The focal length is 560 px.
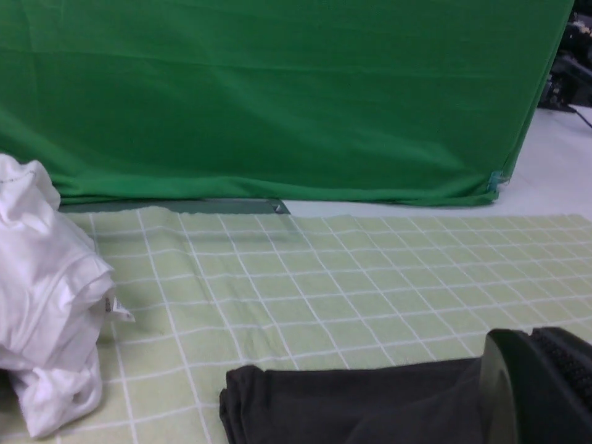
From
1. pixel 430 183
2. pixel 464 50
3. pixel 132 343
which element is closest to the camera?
pixel 132 343

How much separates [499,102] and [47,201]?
64.0 cm

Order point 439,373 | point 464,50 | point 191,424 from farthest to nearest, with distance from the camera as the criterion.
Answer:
point 464,50, point 439,373, point 191,424

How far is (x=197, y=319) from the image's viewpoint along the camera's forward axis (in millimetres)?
500

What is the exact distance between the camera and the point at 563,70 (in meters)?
1.554

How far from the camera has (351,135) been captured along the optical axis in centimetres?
75.8

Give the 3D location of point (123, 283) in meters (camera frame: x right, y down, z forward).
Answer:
(-0.159, 0.057, 0.520)

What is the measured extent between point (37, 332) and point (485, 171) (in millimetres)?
717

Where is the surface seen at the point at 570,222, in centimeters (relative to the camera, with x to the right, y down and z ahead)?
(46.7, 0.2, 93.8)

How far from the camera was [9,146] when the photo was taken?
59.9cm

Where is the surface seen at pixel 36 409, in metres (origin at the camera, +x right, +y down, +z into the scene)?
(-0.165, 0.120, 0.362)

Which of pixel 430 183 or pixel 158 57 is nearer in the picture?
pixel 158 57

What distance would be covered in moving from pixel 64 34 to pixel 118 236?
0.691 ft

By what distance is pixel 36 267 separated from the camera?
1.290 ft

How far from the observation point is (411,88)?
757mm

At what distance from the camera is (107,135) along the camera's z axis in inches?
25.13

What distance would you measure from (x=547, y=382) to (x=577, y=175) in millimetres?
1244

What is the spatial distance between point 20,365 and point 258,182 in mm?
408

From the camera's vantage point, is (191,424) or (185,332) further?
(185,332)

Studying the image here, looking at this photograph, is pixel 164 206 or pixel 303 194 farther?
pixel 303 194

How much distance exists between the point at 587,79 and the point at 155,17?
1273mm

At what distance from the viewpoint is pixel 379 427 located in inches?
17.01

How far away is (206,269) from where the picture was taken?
57.1 cm
